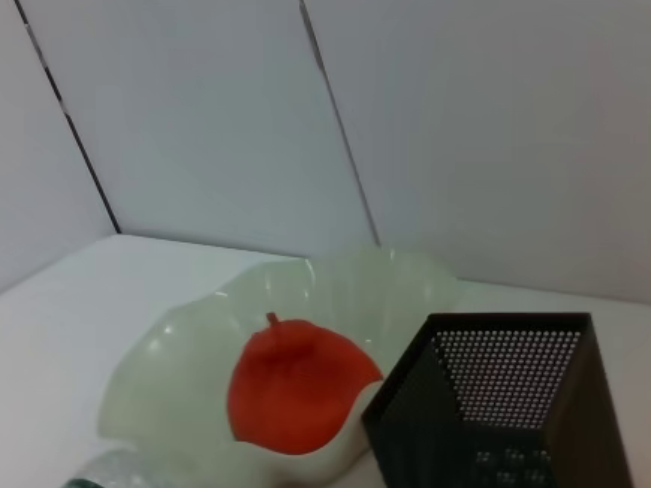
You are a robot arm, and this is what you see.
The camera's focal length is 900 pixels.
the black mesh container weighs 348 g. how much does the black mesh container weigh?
348 g
What's the as-the-crow-flies distance from the pen holder at (509,443) to pixel (334,169)?
39.7 cm
How far away does pixel (482,437) sit from the point where this was shot?
31.5 cm
Camera-to-pen holder at (509,443) range?
31.1 cm
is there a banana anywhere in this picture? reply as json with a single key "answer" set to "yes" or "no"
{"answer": "no"}
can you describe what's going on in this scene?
a pale green dish with a wavy edge sits on a white surface, holding a red fruit-like object with a little stem. a black mesh container is in front on the right, and plain grey-white panels stand behind everything.
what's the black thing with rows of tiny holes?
a mesh pen holder
